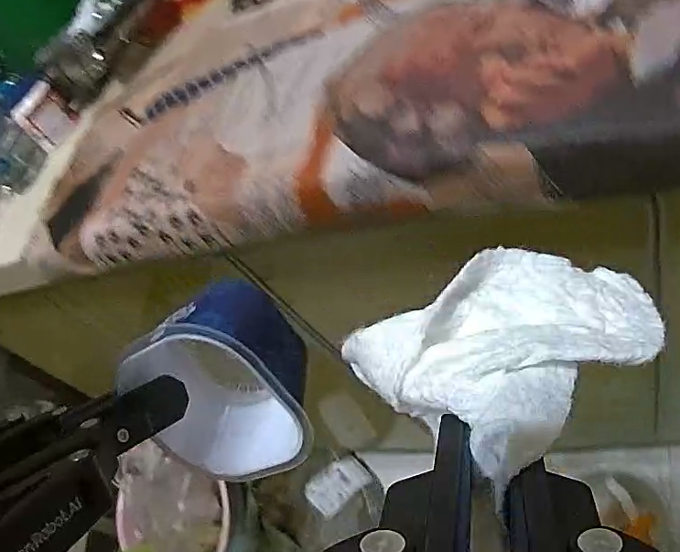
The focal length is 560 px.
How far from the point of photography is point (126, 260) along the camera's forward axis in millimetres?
448

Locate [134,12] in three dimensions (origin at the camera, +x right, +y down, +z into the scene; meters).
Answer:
(-0.269, -0.316, 0.611)

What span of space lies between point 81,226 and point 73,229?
14 mm

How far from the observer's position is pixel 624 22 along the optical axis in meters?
0.288

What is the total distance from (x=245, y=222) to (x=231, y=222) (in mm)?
12

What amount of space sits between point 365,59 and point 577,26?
14.9 centimetres

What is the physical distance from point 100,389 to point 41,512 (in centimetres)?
93.6

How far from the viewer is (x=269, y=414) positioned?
198mm

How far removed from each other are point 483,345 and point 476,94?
0.219 metres

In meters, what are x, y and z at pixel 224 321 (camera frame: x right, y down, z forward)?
(-0.039, 0.015, 0.189)

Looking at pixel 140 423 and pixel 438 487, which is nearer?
pixel 438 487

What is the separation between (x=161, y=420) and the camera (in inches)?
7.42

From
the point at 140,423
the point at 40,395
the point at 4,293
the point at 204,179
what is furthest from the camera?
the point at 40,395

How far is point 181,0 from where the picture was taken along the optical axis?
682mm

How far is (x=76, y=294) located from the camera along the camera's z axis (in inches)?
22.91

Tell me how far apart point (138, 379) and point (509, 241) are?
0.857ft

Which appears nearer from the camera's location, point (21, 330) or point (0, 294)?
point (0, 294)

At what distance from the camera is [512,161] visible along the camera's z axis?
279mm

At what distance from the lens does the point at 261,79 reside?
0.439 m

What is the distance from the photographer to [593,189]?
10.92 inches

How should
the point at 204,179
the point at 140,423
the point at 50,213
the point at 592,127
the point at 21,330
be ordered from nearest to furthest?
the point at 140,423 → the point at 592,127 → the point at 204,179 → the point at 50,213 → the point at 21,330

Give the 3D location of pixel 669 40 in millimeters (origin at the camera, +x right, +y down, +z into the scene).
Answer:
(181, -140, 264)

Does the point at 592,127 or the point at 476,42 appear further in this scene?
the point at 476,42
